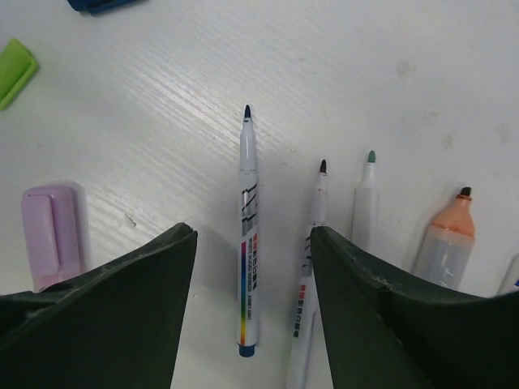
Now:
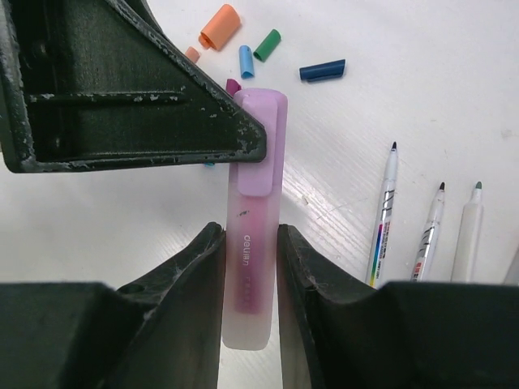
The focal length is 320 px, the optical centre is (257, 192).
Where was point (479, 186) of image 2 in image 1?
[372, 159]
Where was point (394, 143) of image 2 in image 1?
[247, 107]
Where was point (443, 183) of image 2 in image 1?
[324, 161]
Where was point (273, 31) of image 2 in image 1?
out of view
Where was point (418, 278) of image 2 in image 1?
[304, 306]
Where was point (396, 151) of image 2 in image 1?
[252, 120]
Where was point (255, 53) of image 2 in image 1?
out of view
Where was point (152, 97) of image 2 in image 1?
out of view
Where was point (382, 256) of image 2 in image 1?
[252, 287]
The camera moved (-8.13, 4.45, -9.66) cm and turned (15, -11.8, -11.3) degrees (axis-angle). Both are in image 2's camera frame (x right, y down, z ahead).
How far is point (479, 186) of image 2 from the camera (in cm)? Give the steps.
In image 1: (372, 159)
Lens distortion: small
Without the rotation = (372, 159) rotated by (-15, 11.8, 11.3) degrees = (453, 277)
Shift in y = 277 - 186 = 91 px
Pixels from centre = 277 - 192 = 85 px
Depth = (focal length * move down - pixels from centre * move ahead) / shift = (320 * 4.45 - 85 * (-9.66)) / 91 = (1424 - (-821.1)) / 91 = 2245.1 / 91 = 24.7 cm
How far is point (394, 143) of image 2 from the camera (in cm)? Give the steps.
In image 1: (247, 107)
Lens distortion: small
Without the rotation = (247, 107) rotated by (-15, 11.8, 11.3) degrees = (321, 198)
Shift in x = 321 - 394 = -73 px
Pixels from centre = 321 - 257 = 64 px
Depth = (focal length * move right - pixels from centre * move ahead) / shift = (320 * (-8.13) - 64 * (-9.66)) / (-73) = (-2601.6 - (-618.24)) / (-73) = -1983.36 / (-73) = 27.2 cm
